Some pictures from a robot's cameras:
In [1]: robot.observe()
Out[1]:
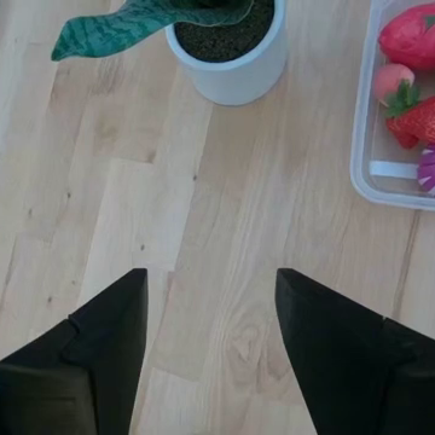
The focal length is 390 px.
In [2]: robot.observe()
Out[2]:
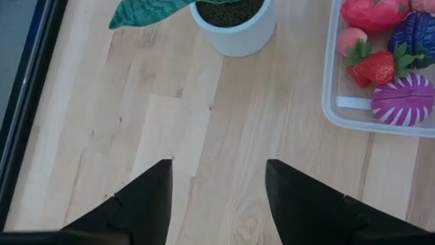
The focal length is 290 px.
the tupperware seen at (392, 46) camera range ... 0.294 m
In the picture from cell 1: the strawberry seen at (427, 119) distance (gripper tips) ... 0.254 m
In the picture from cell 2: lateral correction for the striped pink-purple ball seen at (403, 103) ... right
